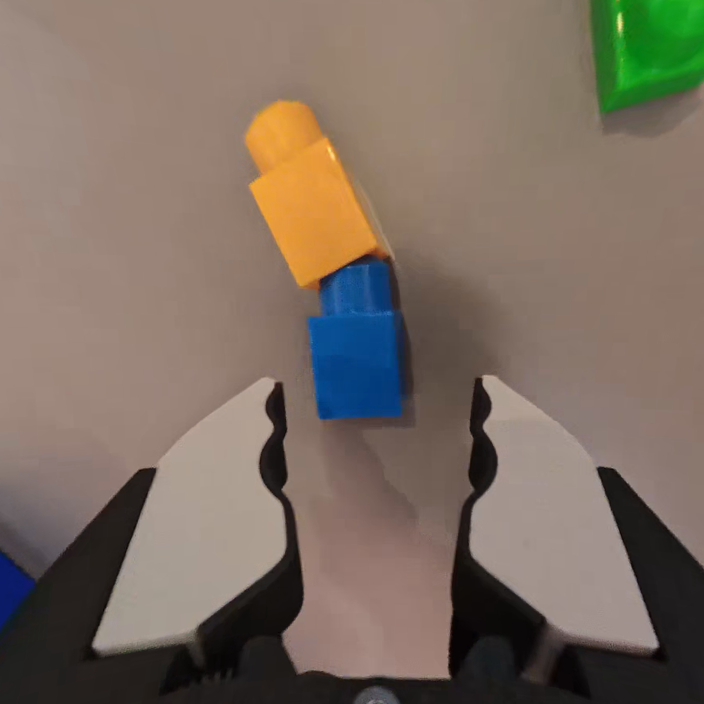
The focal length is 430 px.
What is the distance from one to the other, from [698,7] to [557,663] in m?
0.162

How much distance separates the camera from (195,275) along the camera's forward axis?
0.201 m

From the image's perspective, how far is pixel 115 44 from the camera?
0.197 m

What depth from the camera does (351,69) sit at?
180 millimetres

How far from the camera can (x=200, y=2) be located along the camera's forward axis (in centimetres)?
18.9

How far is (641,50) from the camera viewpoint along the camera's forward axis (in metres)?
0.138

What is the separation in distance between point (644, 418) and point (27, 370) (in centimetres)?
28.2

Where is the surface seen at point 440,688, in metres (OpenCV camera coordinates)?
(0.011, 0.040, 0.045)

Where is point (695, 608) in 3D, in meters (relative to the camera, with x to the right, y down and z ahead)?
(0.051, 0.038, 0.055)

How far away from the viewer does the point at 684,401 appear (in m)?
0.163

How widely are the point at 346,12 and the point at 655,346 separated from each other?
17.0 cm

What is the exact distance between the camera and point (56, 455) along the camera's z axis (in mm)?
226

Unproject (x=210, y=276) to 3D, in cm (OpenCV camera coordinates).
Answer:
(-5.9, -2.9, 19.9)

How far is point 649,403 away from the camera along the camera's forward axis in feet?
0.545

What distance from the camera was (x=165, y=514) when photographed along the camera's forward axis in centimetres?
7.9
